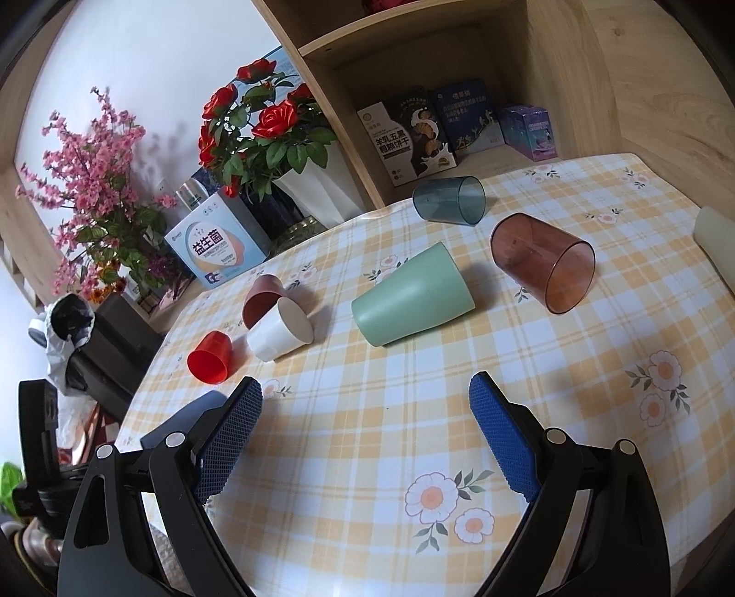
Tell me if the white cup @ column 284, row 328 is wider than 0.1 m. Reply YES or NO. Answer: NO
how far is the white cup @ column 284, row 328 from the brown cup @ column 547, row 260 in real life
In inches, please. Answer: 10.8 in
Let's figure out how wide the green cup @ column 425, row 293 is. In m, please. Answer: 0.061 m
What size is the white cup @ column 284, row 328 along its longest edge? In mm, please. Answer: 82 mm
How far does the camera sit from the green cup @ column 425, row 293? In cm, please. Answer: 24.5 cm
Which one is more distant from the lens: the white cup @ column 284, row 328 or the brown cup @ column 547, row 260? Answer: the white cup
